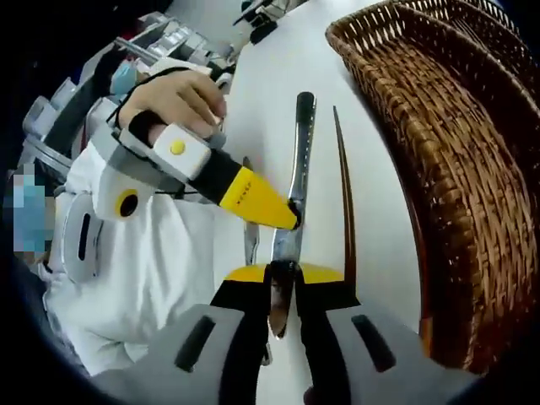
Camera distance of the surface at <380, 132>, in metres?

Maybe 0.109 m.

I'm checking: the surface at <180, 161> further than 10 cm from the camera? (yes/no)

no

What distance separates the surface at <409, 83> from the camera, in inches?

The depth is 3.6 in.

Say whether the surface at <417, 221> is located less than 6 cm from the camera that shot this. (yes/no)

no

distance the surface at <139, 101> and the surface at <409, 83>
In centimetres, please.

Looks like 19.2 cm.

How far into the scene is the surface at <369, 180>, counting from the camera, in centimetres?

10.6 cm from the camera.

